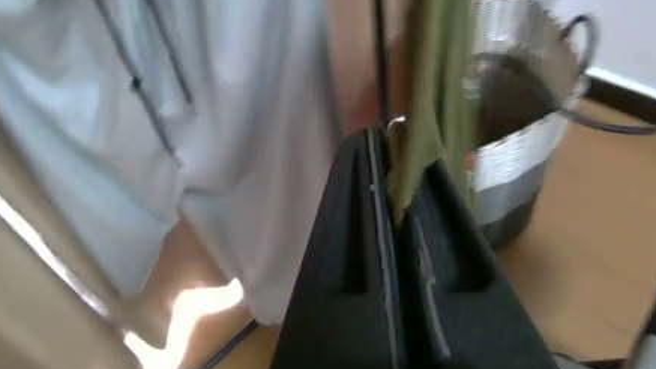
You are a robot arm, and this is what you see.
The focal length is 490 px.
camera-to-spot at pixel (586, 296) distance: 105.7 centimetres
the spot at pixel (505, 18) camera distance: 104.1 centimetres
lens-to-spot at pixel (152, 294) distance: 88.6 centimetres
depth to the spot at pixel (655, 194): 120.4 centimetres
the spot at pixel (523, 102) depth from viewpoint: 118.4 centimetres
closer to camera (the spot at pixel (102, 237) vs the spot at pixel (556, 306)): the spot at pixel (102, 237)
